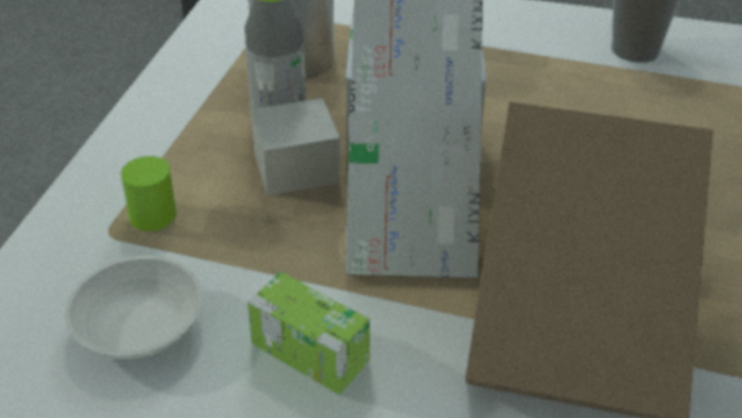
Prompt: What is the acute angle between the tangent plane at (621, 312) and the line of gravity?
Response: 56 degrees

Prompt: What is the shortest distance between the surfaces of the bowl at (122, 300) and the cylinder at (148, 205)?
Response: 0.05 meters

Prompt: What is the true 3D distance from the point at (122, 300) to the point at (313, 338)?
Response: 0.16 meters

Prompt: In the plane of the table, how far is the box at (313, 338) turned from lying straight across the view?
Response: 35 degrees

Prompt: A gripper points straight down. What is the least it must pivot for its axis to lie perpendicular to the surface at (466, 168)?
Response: 49 degrees

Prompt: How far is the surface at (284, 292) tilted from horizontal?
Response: 0 degrees

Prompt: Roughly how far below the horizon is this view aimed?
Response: 41 degrees

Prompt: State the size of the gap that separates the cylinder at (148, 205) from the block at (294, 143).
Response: 0.07 meters

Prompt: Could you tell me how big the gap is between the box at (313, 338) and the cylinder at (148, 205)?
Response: 0.13 meters

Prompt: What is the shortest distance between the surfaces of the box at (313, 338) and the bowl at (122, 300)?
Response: 0.04 meters

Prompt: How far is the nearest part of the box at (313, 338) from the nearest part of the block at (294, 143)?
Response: 0.13 meters

